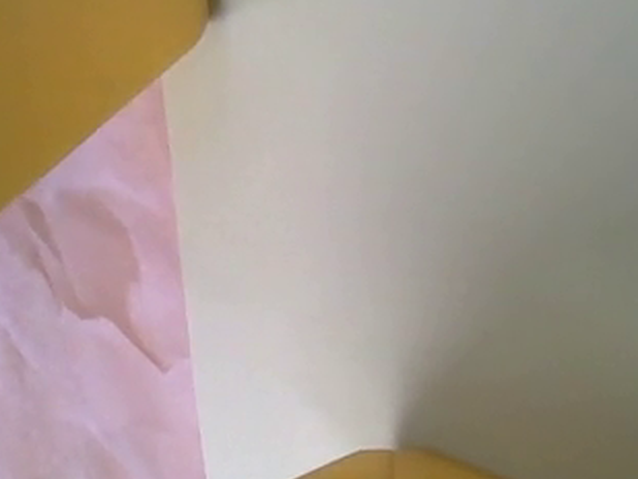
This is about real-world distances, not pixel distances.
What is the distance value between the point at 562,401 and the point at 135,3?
0.054 m

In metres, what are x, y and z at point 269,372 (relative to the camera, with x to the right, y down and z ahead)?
(-0.006, 0.017, 0.107)

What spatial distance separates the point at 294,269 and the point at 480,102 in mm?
36

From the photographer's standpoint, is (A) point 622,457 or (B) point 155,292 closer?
(A) point 622,457

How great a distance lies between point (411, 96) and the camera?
7.3 centimetres

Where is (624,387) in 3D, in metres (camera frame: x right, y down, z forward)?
(0.025, 0.012, 0.066)

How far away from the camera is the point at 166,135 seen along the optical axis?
0.351ft

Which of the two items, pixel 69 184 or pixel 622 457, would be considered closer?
pixel 622 457

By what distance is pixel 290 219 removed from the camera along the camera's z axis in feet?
0.304

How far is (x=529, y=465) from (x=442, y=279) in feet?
0.064

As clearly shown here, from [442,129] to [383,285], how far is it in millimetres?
20

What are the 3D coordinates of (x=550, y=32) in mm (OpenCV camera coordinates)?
(18, -16, 60)

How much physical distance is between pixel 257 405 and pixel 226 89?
4.3 cm

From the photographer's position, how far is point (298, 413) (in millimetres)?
105

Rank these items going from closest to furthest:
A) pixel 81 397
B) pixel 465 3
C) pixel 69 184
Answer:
pixel 465 3 → pixel 69 184 → pixel 81 397

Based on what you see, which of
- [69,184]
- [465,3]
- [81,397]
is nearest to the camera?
[465,3]

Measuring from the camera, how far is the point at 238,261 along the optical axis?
104 millimetres

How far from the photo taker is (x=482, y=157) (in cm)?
6.9

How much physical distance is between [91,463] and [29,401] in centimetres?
2.8

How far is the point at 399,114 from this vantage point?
0.246 ft

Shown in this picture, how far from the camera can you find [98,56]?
75 mm

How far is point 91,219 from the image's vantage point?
0.132m
